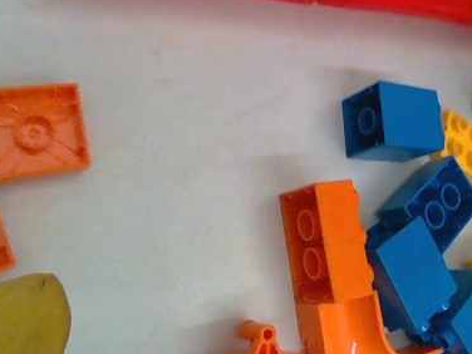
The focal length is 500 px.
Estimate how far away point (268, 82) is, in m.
0.240
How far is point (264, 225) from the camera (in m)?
0.218
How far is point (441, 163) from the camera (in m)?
0.253
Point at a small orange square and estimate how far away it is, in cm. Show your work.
Pixel: (34, 131)
Opposite edges: (28, 87), (39, 174)
Span in pixels = sqrt((39 - 28)^2 + (174 - 87)^2) = 88 px
Real span: about 3.1 cm
Distance from the camera = focal length * real span / span in pixels = 500 * 3.1 / 88 = 17.6 cm
